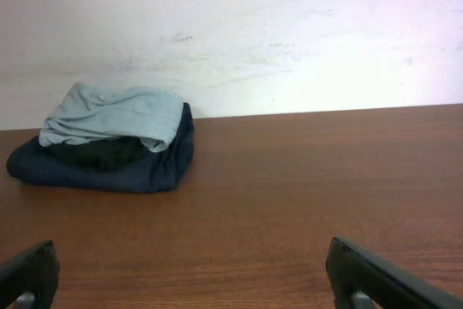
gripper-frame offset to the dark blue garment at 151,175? left by 6.1 cm, down by 12.9 cm, forward by 27.3 cm
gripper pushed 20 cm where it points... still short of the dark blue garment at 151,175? yes
